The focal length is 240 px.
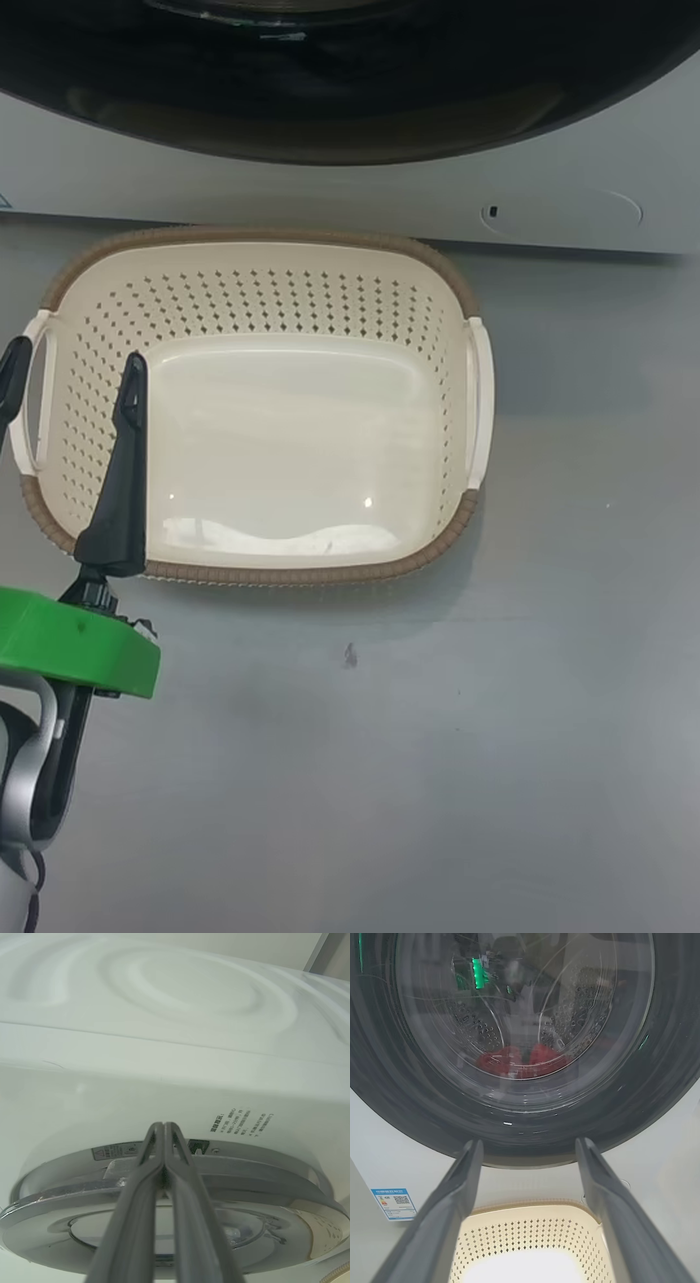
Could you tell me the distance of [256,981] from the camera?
332 millimetres

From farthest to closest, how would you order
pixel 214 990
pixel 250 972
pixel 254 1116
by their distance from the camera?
pixel 250 972 > pixel 214 990 > pixel 254 1116

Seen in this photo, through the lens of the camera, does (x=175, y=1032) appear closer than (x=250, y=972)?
Yes

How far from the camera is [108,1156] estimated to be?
0.18 m

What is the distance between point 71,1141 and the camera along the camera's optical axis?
182mm

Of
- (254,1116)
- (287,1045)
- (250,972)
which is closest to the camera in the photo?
(254,1116)

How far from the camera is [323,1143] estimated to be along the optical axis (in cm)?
19.8

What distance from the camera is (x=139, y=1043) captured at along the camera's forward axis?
16.9 cm

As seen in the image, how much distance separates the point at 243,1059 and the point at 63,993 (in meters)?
0.16

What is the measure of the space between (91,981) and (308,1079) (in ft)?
0.69

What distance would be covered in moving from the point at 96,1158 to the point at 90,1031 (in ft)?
0.32

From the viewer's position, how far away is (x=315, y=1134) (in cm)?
18.9

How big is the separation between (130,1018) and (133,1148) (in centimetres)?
10.4

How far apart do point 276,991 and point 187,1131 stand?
0.789 feet

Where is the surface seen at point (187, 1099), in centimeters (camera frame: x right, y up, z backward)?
(0.8, 0.6, -16.1)

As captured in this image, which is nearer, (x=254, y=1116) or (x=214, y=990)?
(x=254, y=1116)

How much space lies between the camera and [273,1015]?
25.3 cm

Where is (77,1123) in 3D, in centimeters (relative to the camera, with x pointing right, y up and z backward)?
(-7.2, -1.1, -17.0)

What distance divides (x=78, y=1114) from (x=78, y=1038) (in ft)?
0.17

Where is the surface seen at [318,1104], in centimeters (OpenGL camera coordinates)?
(9.8, 0.2, -16.9)

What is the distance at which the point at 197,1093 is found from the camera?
0.16m

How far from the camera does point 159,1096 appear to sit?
0.16 meters
